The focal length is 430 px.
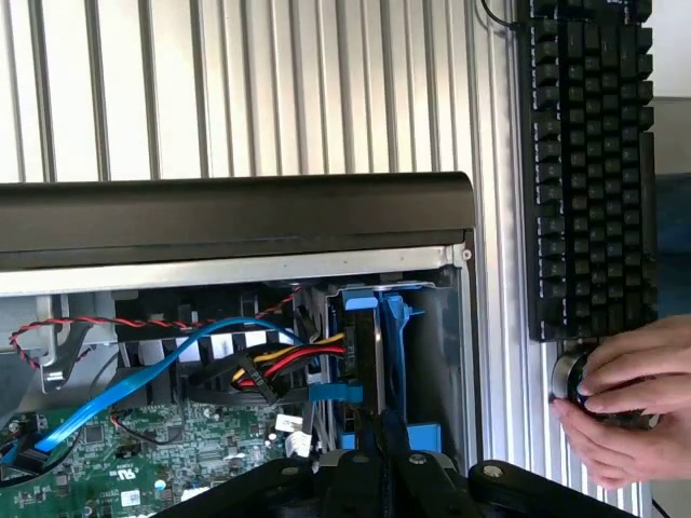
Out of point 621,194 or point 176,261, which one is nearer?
point 176,261

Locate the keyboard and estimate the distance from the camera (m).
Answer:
[588,162], 0.380 m

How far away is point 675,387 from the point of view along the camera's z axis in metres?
0.316

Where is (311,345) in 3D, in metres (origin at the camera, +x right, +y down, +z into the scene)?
(-0.015, 0.037, 0.192)

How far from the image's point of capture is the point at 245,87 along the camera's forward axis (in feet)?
1.166

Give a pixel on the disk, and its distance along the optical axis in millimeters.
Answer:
(373, 357), 220 millimeters

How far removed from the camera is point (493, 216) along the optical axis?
399 millimetres

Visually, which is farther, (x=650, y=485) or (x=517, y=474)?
(x=650, y=485)

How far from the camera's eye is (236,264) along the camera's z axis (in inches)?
7.51

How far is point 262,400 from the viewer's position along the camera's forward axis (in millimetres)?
199

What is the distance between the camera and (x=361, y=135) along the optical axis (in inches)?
14.73

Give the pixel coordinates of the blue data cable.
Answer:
(141, 382)

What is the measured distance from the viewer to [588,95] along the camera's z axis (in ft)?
1.244

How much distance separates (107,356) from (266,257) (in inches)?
8.32

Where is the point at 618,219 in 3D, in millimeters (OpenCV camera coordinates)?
(251, -41, 387)

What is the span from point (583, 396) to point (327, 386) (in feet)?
0.959

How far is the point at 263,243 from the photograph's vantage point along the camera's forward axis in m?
0.193

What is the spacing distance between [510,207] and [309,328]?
24.4 centimetres

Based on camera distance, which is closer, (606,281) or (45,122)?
(45,122)

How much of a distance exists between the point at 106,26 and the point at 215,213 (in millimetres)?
259
